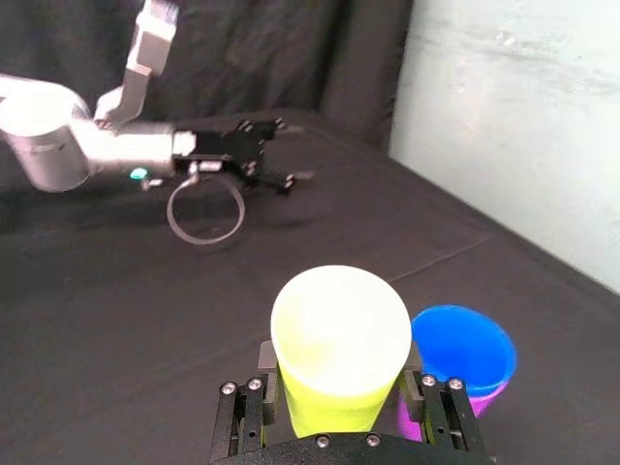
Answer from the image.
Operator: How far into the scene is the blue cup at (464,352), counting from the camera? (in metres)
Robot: 0.274 metres
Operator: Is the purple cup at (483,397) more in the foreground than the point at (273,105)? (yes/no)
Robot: yes
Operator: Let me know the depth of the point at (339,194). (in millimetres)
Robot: 572 millimetres
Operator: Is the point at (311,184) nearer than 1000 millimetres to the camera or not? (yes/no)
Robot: yes
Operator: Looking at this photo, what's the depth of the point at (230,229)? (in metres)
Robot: 0.484 metres
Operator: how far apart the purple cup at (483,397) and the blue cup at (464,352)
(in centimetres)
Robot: 5.8 centimetres
